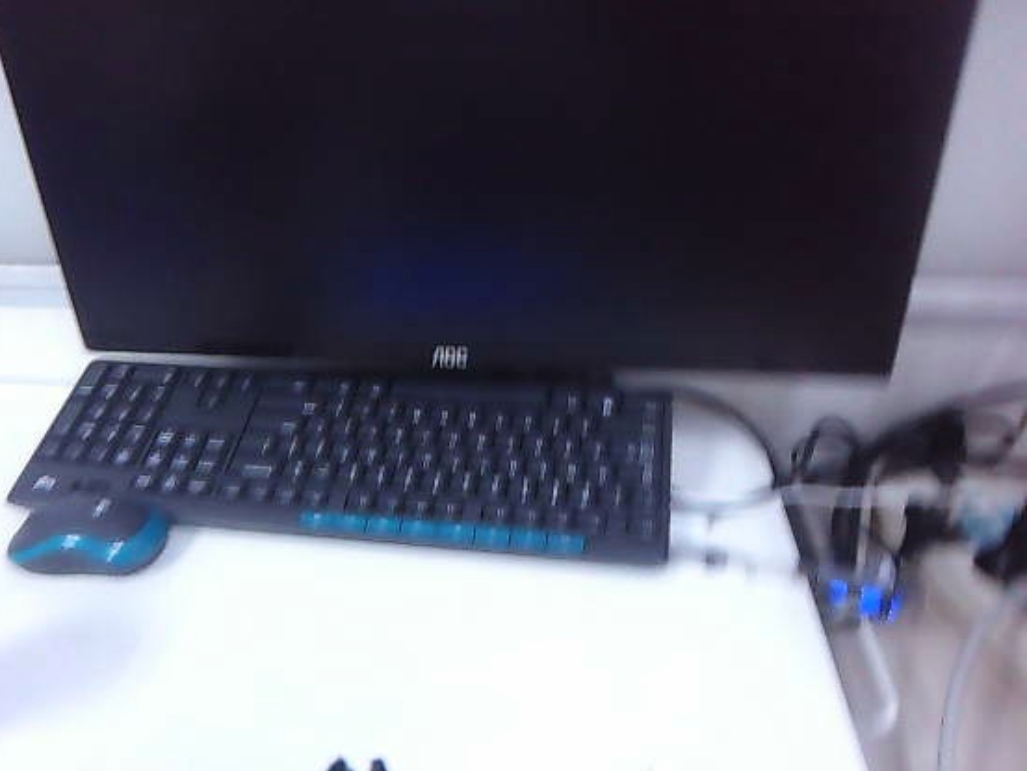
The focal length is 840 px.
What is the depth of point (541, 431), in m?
0.565
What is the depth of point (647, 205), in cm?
48.2
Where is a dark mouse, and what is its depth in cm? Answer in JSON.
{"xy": [112, 537], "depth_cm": 51.2}
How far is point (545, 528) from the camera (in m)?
0.514
